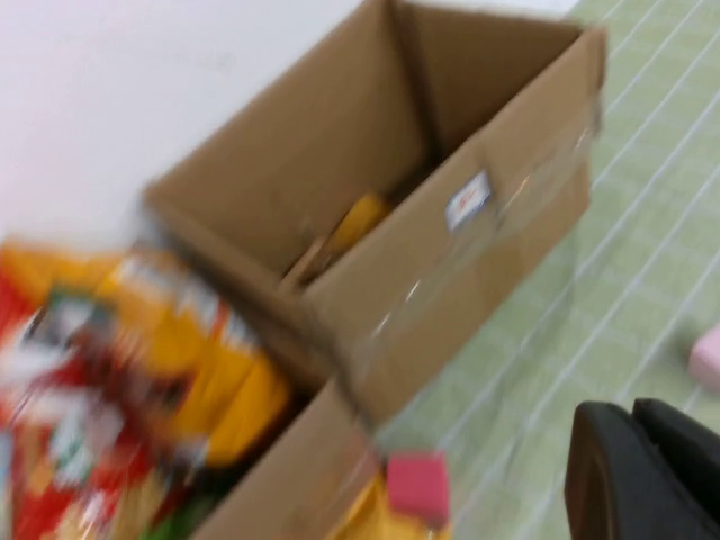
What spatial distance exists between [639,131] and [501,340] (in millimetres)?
283

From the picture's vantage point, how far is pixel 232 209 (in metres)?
0.54

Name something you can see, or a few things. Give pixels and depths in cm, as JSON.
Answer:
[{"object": "yellow packet", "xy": [358, 219], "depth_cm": 62.8}]

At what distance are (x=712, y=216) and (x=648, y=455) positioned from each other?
1.967 ft

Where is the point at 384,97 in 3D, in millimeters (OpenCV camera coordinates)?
(25, -160, 599)

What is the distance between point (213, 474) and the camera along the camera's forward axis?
1.264 feet

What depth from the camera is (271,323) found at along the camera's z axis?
1.376ft

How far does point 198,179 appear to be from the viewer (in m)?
0.51

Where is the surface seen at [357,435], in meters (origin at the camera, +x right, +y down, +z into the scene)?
(0.001, 0.097, 0.418)

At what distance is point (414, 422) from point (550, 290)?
0.17 metres

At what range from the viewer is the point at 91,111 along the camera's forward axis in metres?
0.43

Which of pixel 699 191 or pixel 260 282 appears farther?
pixel 699 191

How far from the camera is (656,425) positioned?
0.10 meters

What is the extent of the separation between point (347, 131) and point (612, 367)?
29.4 cm

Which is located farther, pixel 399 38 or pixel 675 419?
pixel 399 38

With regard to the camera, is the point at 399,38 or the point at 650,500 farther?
the point at 399,38

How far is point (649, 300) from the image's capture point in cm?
57.9

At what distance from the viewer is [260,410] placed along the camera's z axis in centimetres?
39.5
